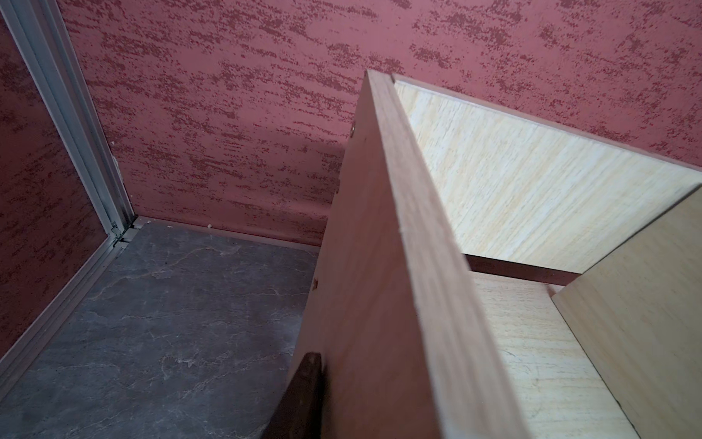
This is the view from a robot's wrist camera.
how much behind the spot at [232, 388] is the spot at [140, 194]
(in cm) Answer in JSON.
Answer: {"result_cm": 13.2}
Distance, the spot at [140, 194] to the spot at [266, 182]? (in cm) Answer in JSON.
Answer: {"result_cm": 22.5}
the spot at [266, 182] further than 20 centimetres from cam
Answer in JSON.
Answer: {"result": true}
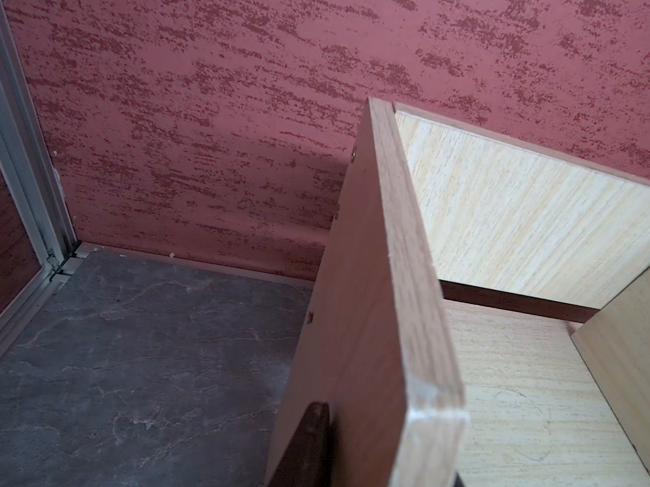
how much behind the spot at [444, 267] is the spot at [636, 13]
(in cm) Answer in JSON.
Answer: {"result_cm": 10.1}
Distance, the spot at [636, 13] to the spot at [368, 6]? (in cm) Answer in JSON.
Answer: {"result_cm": 27.4}
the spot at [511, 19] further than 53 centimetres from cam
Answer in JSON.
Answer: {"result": false}
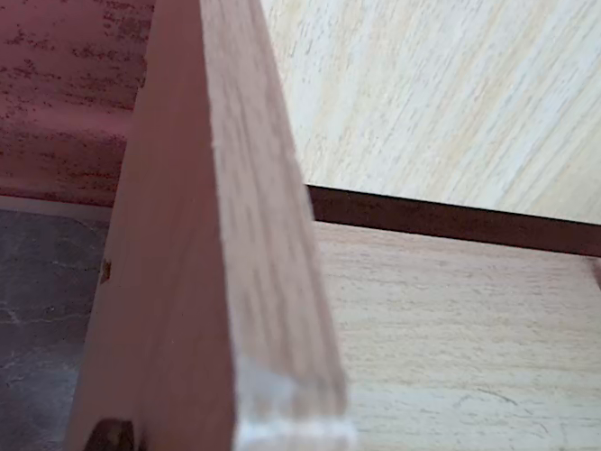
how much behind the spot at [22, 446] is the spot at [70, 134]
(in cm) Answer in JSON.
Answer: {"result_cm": 9.6}
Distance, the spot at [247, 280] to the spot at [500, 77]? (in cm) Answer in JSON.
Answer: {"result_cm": 13.8}
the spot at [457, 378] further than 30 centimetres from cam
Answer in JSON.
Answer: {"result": false}
